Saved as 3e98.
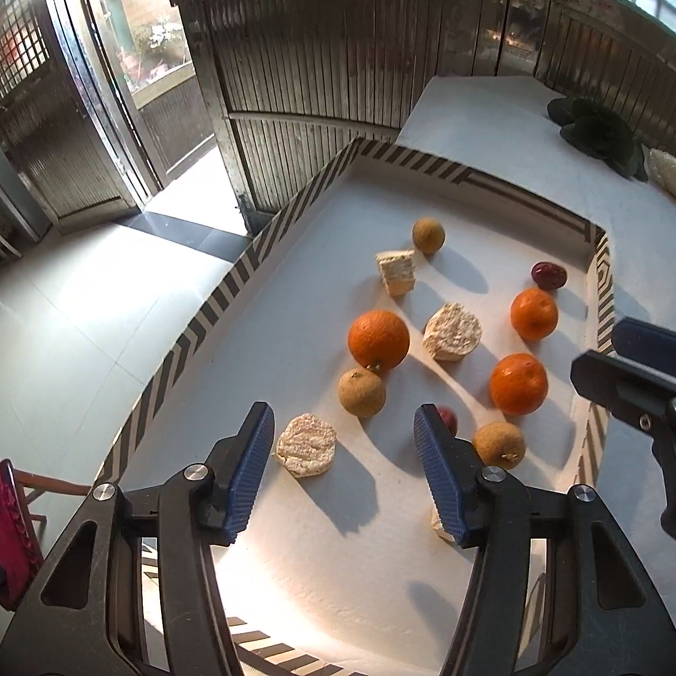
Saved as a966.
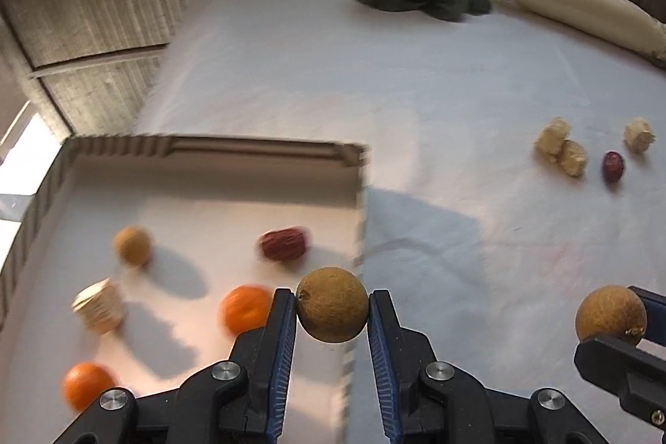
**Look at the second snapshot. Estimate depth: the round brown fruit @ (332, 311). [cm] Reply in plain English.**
I'd estimate 10.9 centimeters.

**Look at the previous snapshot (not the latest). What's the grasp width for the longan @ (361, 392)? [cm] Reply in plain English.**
2.5 centimeters or so.

